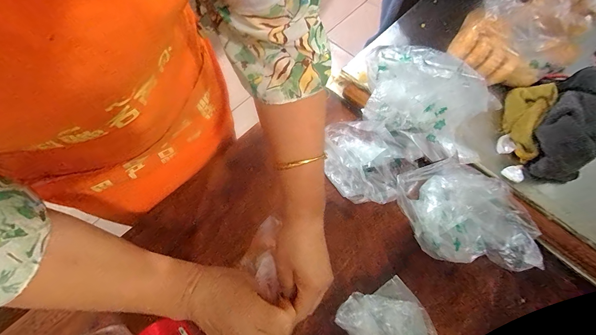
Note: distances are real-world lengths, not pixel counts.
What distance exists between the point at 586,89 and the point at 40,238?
2.453ft

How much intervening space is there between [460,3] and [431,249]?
59.1 cm

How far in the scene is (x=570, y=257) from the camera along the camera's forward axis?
0.434 meters

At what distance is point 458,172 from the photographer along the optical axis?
1.505 ft

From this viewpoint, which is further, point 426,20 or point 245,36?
point 426,20

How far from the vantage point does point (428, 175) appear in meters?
0.476

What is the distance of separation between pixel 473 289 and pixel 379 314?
162 mm

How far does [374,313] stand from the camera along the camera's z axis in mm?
401

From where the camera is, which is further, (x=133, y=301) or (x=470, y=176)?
(x=470, y=176)

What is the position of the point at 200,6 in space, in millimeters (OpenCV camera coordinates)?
(-100, -165, 281)

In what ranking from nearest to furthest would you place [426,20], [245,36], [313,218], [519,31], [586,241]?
[245,36] < [313,218] < [586,241] < [519,31] < [426,20]

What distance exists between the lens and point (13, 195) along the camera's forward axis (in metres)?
0.243

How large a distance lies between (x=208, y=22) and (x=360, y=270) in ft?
1.368

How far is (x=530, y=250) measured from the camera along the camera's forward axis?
41.1cm

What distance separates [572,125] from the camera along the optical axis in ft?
1.388

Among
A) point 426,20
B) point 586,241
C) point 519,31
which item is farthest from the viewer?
point 426,20

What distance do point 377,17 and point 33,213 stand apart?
1.851m

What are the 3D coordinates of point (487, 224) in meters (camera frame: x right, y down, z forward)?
(0.310, 0.093, 0.449)

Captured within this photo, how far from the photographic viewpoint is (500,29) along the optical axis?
49.3 cm

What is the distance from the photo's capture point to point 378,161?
0.489 meters

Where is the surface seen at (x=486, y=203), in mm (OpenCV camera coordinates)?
(312, 59, 454)

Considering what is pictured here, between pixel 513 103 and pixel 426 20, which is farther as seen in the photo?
pixel 426 20

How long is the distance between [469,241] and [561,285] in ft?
0.486
